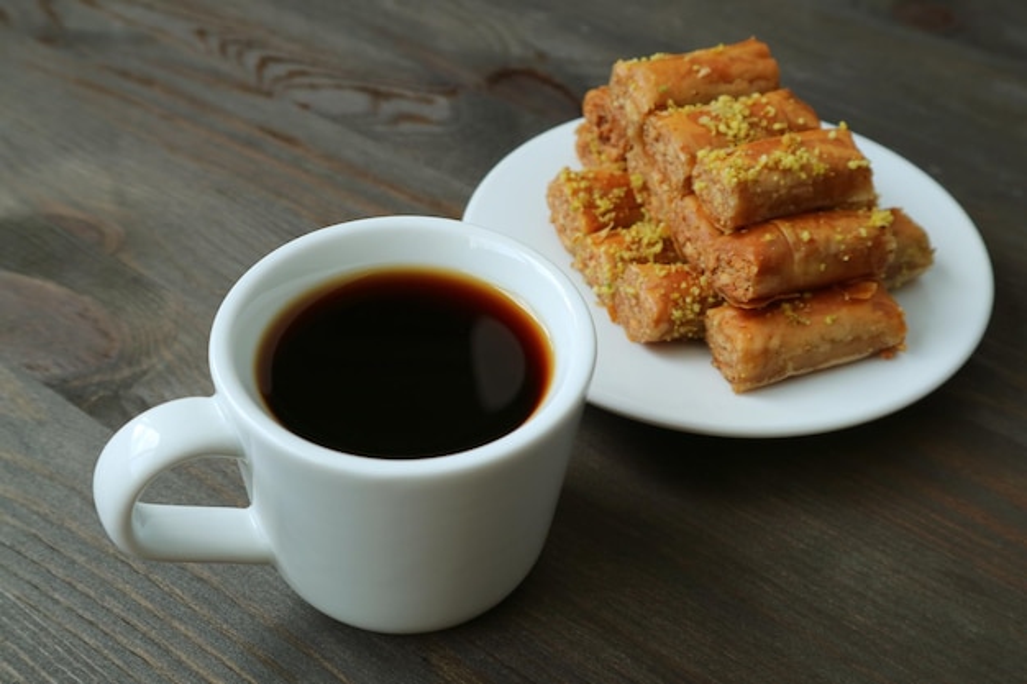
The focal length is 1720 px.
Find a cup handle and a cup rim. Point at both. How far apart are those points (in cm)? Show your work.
Cup handle: pixel (166, 520), depth ≈ 39.7 cm
Cup rim: pixel (369, 465), depth ≈ 36.2 cm
Offset in the image plane ≈ 5.2 cm
Depth offset = 39.7 − 36.2 = 3.5 cm
Straight-line distance = √(offset in the image plane² + depth offset²) = √(5.2² + 3.5²) = 6.3 cm
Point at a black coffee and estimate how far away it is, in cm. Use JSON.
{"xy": [404, 363], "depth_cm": 41.1}
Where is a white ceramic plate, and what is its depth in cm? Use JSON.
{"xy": [799, 397], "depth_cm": 47.4}
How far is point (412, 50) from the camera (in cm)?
65.9
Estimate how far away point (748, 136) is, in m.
0.514
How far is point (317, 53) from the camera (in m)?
0.651
